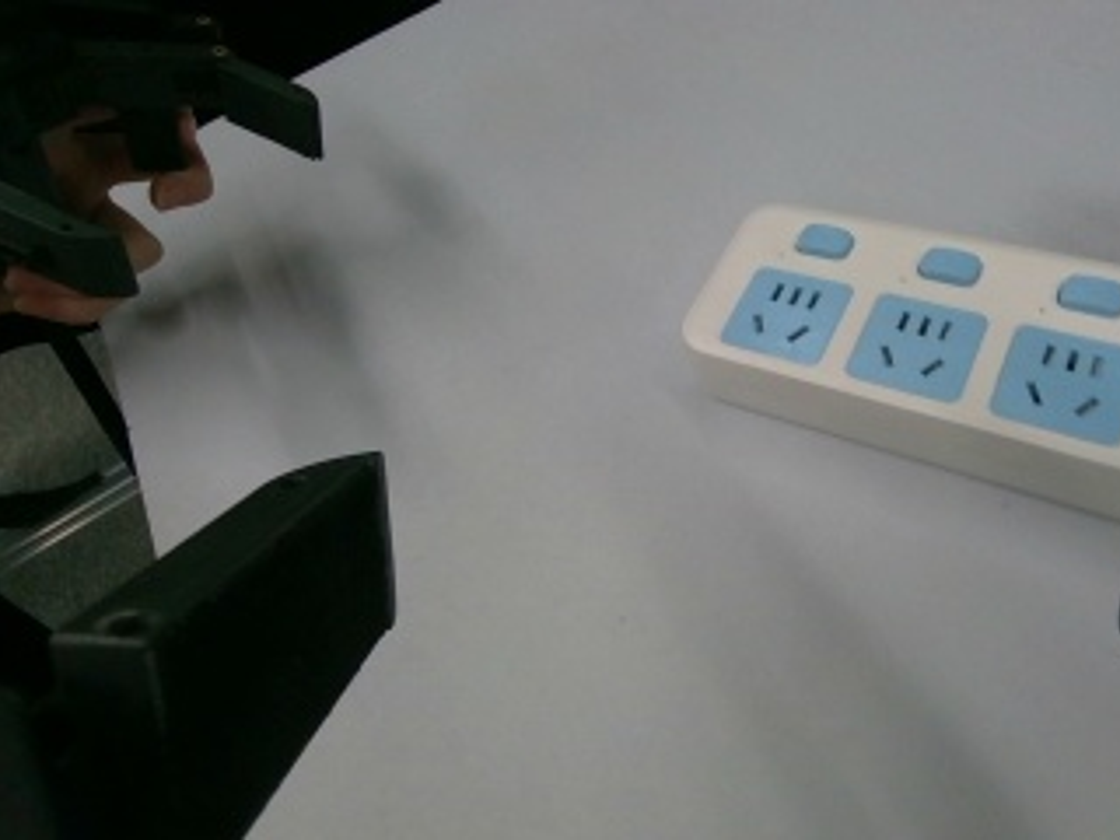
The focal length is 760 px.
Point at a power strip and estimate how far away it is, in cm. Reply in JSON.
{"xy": [1037, 369], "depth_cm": 21.4}
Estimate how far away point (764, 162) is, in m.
0.331
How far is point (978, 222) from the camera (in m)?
0.286
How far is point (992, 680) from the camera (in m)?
0.201
